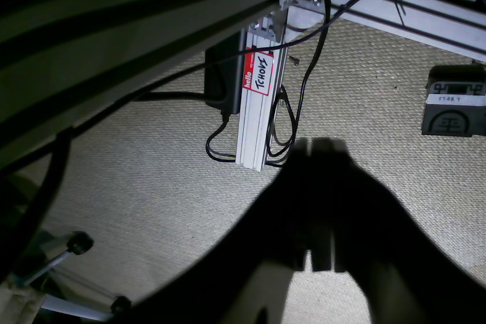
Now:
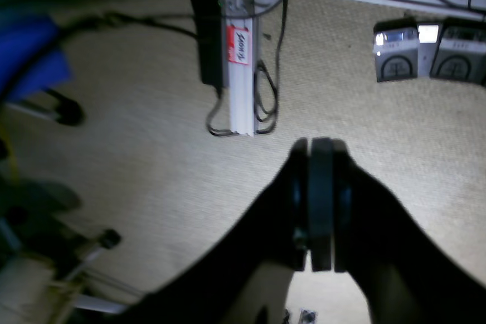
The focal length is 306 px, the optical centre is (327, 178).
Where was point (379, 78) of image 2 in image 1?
[425, 130]
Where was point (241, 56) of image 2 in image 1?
[259, 84]
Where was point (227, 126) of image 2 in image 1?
[231, 152]
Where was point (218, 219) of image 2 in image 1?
[207, 241]
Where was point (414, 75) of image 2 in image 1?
[469, 133]
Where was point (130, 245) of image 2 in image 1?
[103, 250]
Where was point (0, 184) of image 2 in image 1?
out of view
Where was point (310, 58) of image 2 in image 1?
[344, 92]
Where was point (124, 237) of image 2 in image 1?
[96, 242]
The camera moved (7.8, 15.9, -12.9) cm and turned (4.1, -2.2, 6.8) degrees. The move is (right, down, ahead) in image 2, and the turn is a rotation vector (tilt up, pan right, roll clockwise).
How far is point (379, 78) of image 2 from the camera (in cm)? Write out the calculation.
In image 1: (425, 130)
Lens distortion: small
With the camera's turn undone = (425, 130) rotated by (-4.1, 2.2, -6.8) degrees = (432, 140)
Parallax in y = 140 - 78 = 62 px
Pixels from centre = 140 - 178 = -38 px
Depth = (focal length * move down - pixels from centre * move ahead) / parallax = (306 * 15.9 - (-38) * (-12.9)) / 62 = (4865.4 - 490.2) / 62 = 4375.2 / 62 = 70.6 cm
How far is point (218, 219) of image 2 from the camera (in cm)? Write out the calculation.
In image 1: (207, 241)
Lens distortion: small
With the camera's turn undone = (207, 241) rotated by (-4.1, 2.2, -6.8) degrees = (228, 276)
Parallax in y = 276 - 219 = 57 px
Pixels from centre = 276 - 178 = 98 px
Depth = (focal length * move down - pixels from centre * move ahead) / parallax = (306 * 15.9 - 98 * (-12.9)) / 57 = (4865.4 - (-1264.2)) / 57 = 6129.6 / 57 = 107.5 cm
